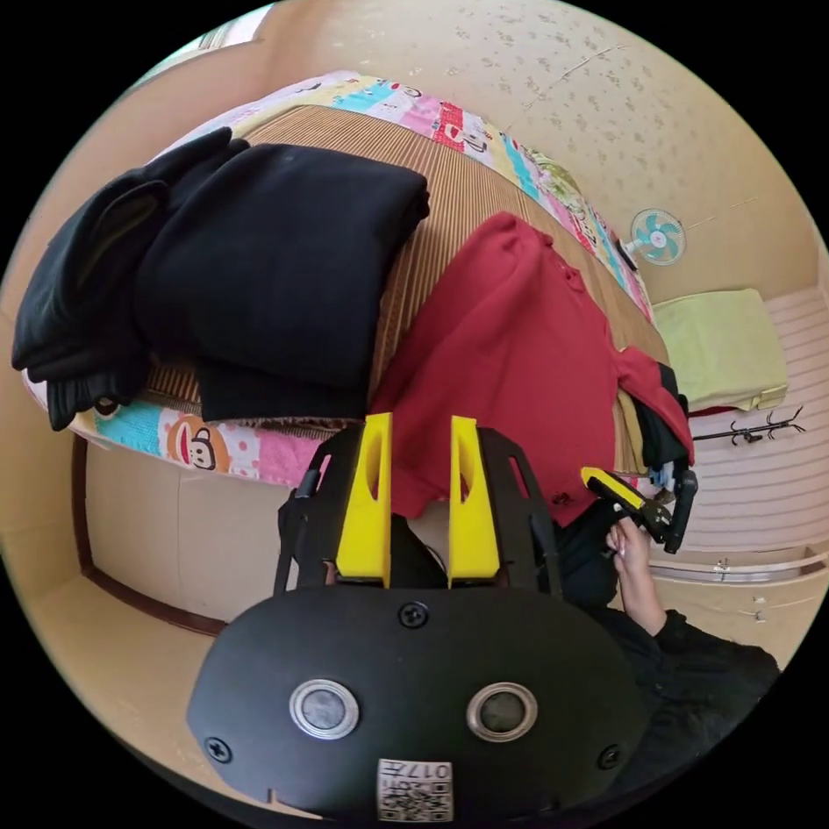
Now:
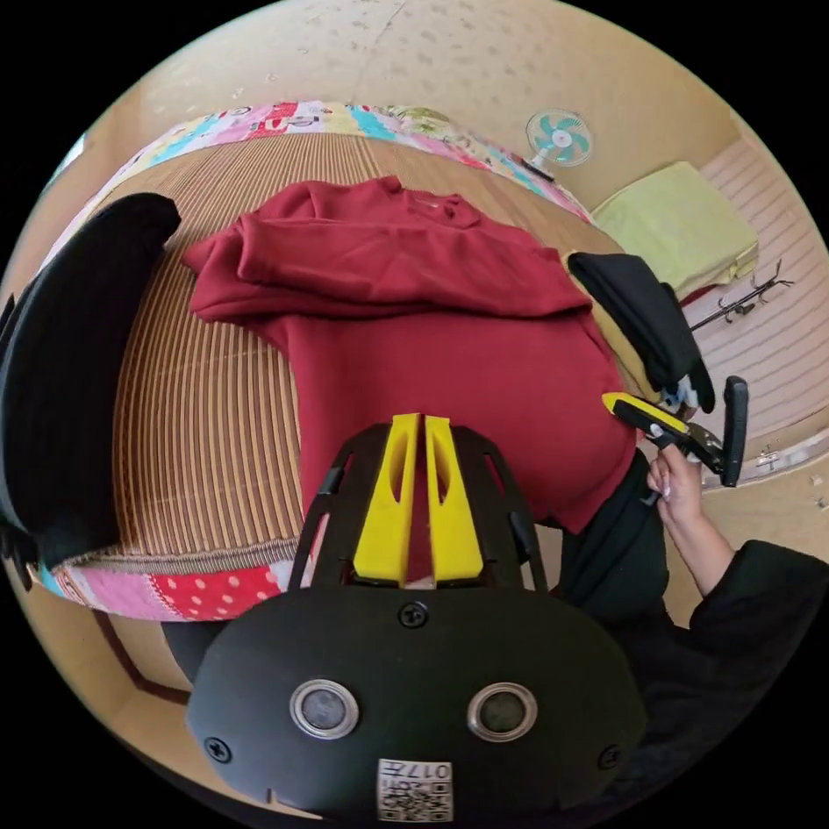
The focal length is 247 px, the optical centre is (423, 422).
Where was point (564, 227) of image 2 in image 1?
[629, 322]
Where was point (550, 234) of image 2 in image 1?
[617, 326]
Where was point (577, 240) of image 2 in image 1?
[634, 336]
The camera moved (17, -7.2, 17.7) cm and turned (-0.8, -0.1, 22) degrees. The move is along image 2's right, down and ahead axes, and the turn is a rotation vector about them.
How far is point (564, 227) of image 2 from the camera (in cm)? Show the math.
In image 1: (629, 322)
Lens distortion: too large to triangulate
Depth by eye ≈ 55.5 cm
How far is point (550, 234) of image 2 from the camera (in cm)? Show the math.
In image 1: (617, 326)
Lens distortion: too large to triangulate
Depth by eye ≈ 47.1 cm
